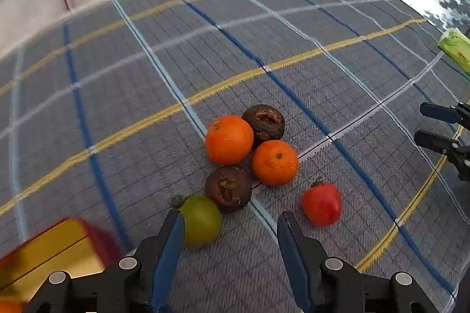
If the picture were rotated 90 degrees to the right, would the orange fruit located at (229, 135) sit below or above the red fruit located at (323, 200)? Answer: above
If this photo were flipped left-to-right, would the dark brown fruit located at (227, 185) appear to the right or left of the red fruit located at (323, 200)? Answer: right
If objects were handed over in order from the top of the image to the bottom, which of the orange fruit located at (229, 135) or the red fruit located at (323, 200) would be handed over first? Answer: the orange fruit
